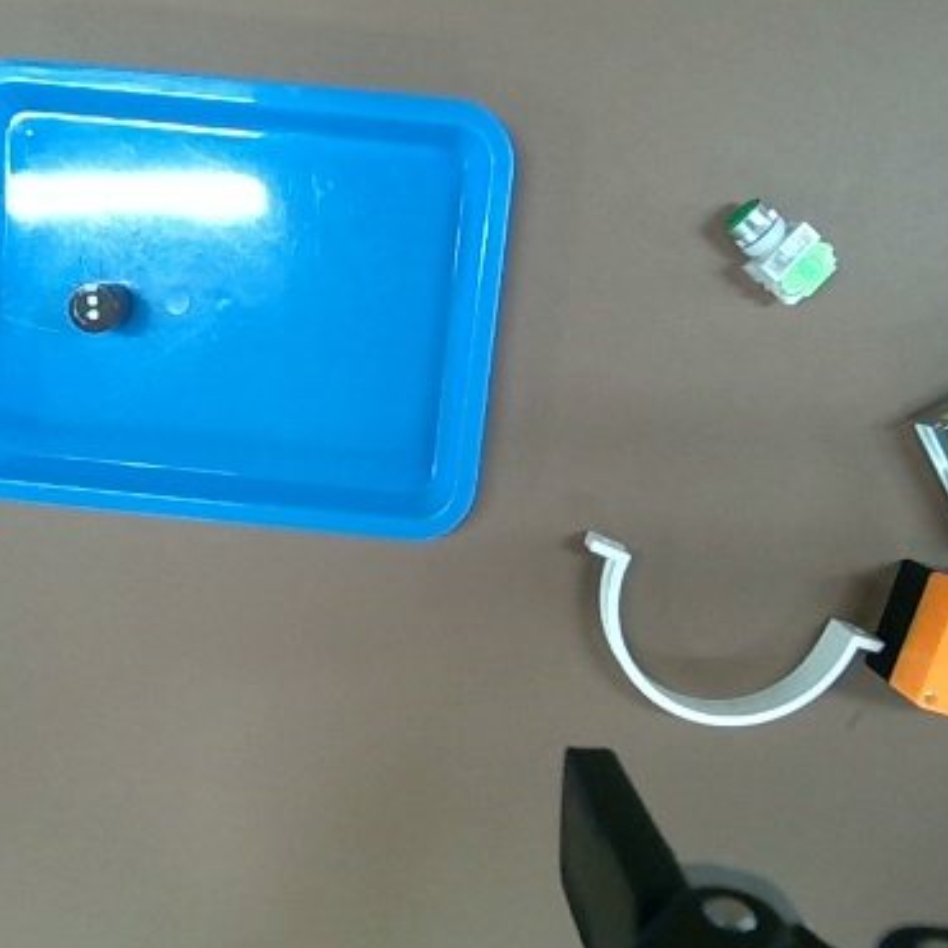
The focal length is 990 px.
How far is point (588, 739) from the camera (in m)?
0.663
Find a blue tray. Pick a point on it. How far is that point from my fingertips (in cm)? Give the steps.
Where the fingertips would meet: pixel (270, 804), depth: about 16.4 cm
Blue tray: pixel (292, 246), depth: about 61.8 cm
Ahead = object depth - fingertip depth = 61.8 - 16.4 = 45.4 cm
Right of the fingertips: about -1.5 cm
Down from the fingertips: about -17.7 cm
Straight-line distance = sqrt(ahead^2 + right^2 + down^2) = sqrt(45.4^2 + (-1.5)^2 + (-17.7)^2) = 48.8 cm
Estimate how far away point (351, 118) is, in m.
0.587
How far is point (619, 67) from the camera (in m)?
0.598
